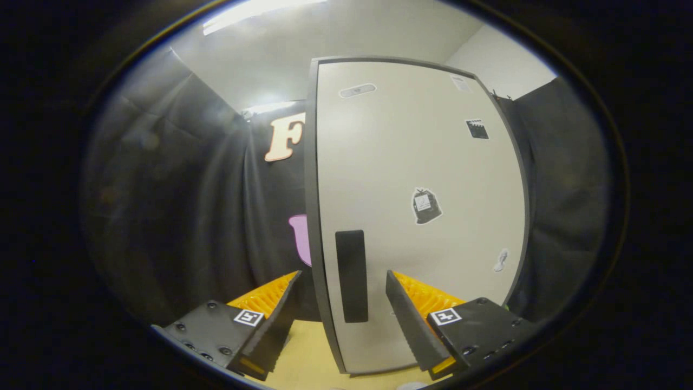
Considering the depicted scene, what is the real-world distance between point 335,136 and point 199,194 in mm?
717

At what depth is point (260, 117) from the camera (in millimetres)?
901

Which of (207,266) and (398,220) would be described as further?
(207,266)

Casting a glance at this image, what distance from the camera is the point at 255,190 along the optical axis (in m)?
0.81

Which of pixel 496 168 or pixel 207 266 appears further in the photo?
pixel 207 266

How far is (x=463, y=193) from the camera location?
0.21 meters

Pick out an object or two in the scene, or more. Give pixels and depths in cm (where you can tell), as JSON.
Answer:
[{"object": "shoe cabinet door", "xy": [422, 162], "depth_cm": 21.4}, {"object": "smooth yellowish floor", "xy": [308, 352]}, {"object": "dark bag-shaped sticker", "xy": [426, 206], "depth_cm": 21.0}]

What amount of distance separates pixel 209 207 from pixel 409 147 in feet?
2.70

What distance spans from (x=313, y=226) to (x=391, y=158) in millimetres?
138

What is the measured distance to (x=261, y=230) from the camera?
2.573 ft

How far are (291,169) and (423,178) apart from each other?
0.72 meters

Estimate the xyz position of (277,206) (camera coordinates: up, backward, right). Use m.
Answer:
(-0.025, -0.793, -0.348)

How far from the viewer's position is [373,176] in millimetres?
216

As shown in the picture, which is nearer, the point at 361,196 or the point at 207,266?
the point at 361,196

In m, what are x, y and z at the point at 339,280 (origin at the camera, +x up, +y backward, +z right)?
(-0.115, -0.207, -0.014)

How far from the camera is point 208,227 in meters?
0.59

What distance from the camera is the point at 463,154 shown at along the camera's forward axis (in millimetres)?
212

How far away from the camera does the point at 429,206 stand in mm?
210
